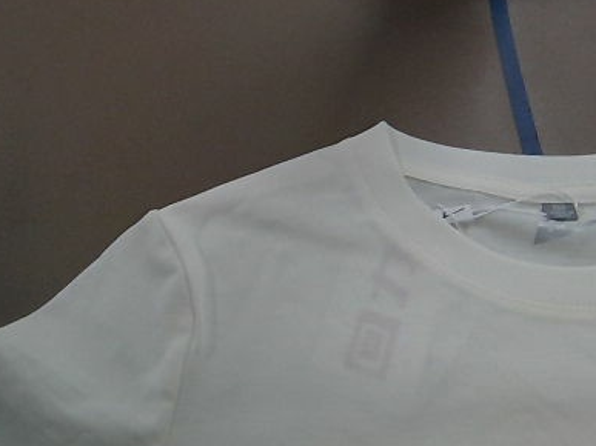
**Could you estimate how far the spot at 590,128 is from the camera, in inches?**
That's 15.5 in.

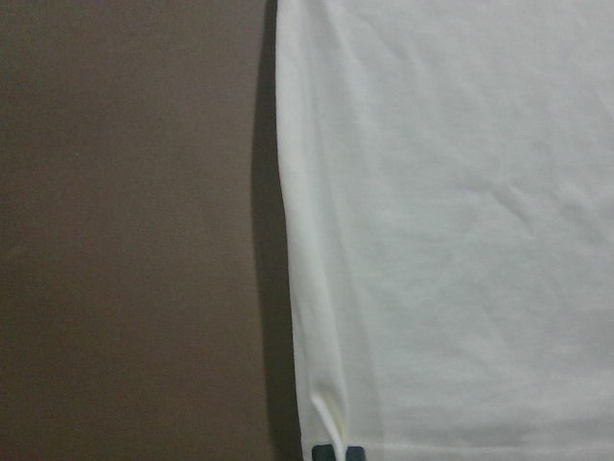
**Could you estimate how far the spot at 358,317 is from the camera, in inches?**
That's 6.7 in.

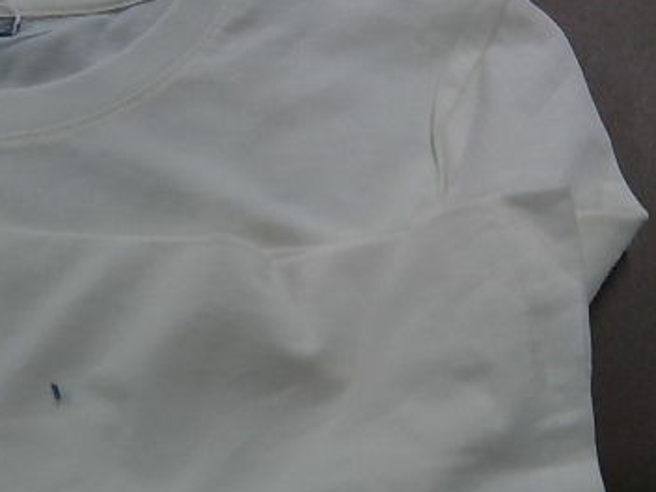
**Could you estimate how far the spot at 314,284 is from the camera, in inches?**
That's 12.3 in.

